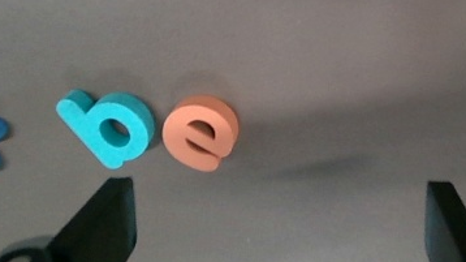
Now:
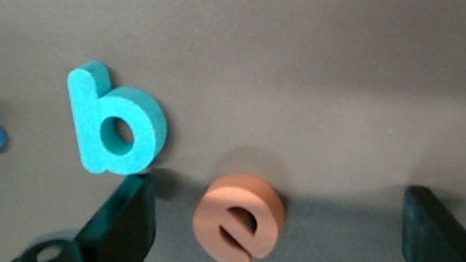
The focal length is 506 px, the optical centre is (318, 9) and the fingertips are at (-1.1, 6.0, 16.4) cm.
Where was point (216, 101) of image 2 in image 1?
[156, 42]
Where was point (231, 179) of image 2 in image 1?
[186, 101]
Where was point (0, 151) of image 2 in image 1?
[7, 137]
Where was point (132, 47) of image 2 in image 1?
[77, 19]
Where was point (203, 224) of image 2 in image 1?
[172, 141]
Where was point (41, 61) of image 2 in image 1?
[12, 55]
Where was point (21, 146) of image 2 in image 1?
[23, 129]
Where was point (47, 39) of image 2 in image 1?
[10, 35]
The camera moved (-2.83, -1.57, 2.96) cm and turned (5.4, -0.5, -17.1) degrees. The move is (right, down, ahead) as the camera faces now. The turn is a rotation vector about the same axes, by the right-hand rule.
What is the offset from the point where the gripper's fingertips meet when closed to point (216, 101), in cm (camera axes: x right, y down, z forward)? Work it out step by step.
Same point in image 1: (156, 42)
Lens distortion: small
With the camera's turn undone = (156, 42) rotated by (-5.4, 0.5, 17.1) degrees = (150, 41)
Shift in x = 150 - 216 = -66 px
Pixels from centre = 150 - 318 = -168 px
Depth = (focal length × move right - pixels from centre × move ahead) / shift = (506 × (-2.83) - (-168) × 2.96) / (-66) = (-1431.98 - (-497.28)) / (-66) = -934.7 / (-66) = 14.2 cm
Right of the camera = (x - centre x) × depth / focal length = (216 - 318) × 14.2 / 506 = -2.9 cm
Down from the camera = (y - centre y) × depth / focal length = (101 - 9) × 14.2 / 506 = 2.6 cm
Offset = (right, down, depth) - fingertips = (-2.9, 2.6, 14.2) - (-1.1, 6.0, 16.4) = (-1.8, -3.4, -2.2) cm
Would closing now pinch that exact spot? no
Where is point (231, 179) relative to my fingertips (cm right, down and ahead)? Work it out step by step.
Same point in image 1: (186, 101)
Lens distortion: small
With the camera's turn undone = (186, 101) rotated by (-5.4, 0.5, 17.1) degrees = (160, 107)
Shift in y = 107 - 179 = -72 px
Pixels from centre = 107 - 9 = 98 px
Depth = (focal length × move down - pixels from centre × move ahead) / shift = (506 × (-1.57) - 98 × 2.96) / (-72) = (-794.42 - 290.08) / (-72) = -1084.5 / (-72) = 15.1 cm
Right of the camera = (x - centre x) × depth / focal length = (231 - 318) × 15.1 / 506 = -2.6 cm
Down from the camera = (y - centre y) × depth / focal length = (179 - 9) × 15.1 / 506 = 5.1 cm
Offset = (right, down, depth) - fingertips = (-2.6, 5.1, 15.1) - (-1.1, 6.0, 16.4) = (-1.5, -0.9, -1.3) cm
Would closing now pinch that exact spot? maybe
